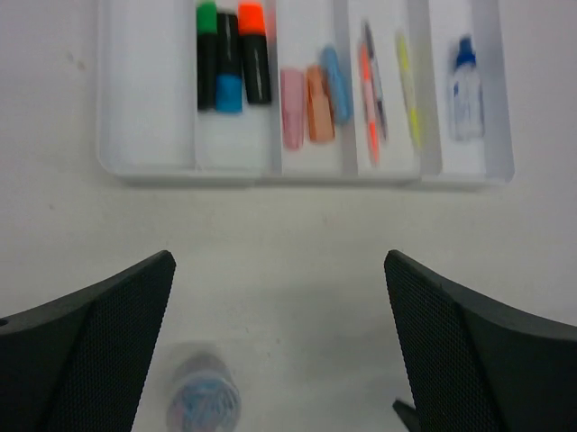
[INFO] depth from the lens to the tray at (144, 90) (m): 0.33
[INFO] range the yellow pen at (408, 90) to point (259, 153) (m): 0.20
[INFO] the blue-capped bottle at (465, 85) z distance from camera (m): 0.42
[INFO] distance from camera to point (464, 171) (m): 0.43
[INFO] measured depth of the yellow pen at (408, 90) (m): 0.41
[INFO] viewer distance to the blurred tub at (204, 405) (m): 0.28
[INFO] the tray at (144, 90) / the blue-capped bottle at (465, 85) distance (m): 0.36
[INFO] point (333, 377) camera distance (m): 0.36
